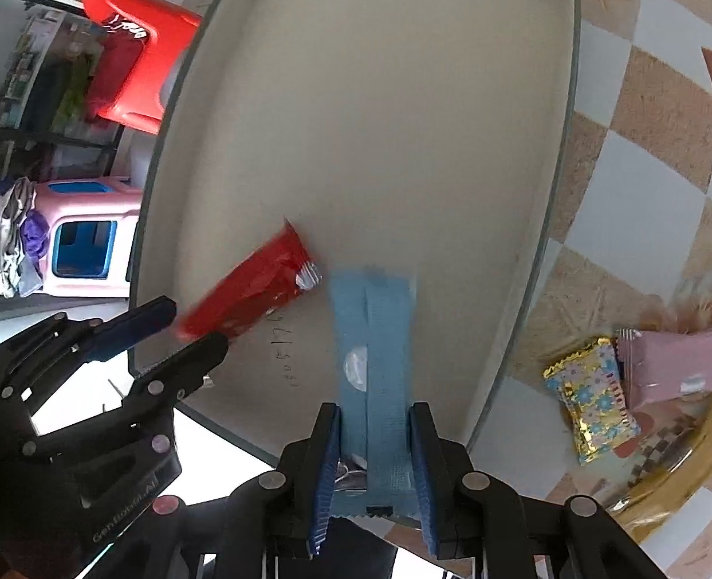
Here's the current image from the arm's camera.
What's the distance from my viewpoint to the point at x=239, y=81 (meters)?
about 0.194 m
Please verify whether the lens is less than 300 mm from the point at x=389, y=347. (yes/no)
yes
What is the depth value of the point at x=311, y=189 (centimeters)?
about 18.0 cm
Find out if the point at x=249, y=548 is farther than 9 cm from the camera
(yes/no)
no
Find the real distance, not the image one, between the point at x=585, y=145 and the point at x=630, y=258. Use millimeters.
about 58 mm
